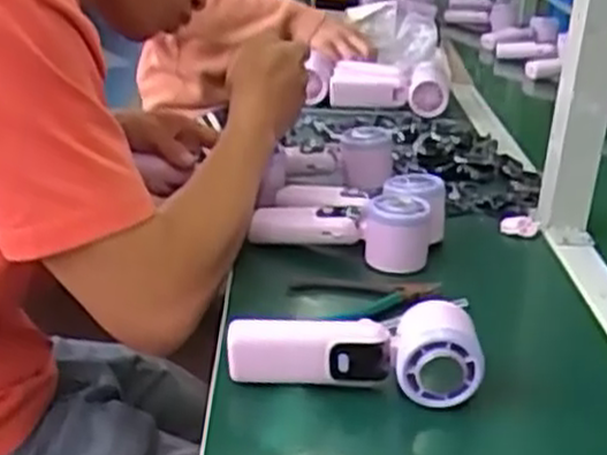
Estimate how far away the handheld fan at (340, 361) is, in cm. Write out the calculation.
Edge pixels: (229, 375), (482, 350)
True size ≈ 17.3 cm
Apparent size = √((482 - 229)² + (375 - 350)²) = 254 px
Focal length ≈ 860 px
Distance from the camera = focal length · true size / apparent size = 860 · 17.3 / 254 = 58.6 cm
